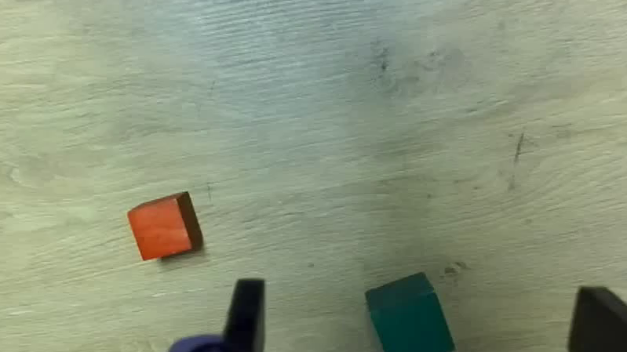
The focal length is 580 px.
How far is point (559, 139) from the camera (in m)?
0.429
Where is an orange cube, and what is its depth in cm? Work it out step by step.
Pixel: (160, 219)
Edge pixels: (134, 236), (195, 218)
Size in the image = √((195 - 134)² + (236 - 218)²) = 64 px
Actual size ≈ 4.6 cm
Depth = focal length · actual size / size in the image = 580 · 4.6 / 64 = 41.7 cm
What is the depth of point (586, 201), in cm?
44.0
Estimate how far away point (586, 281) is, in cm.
45.5
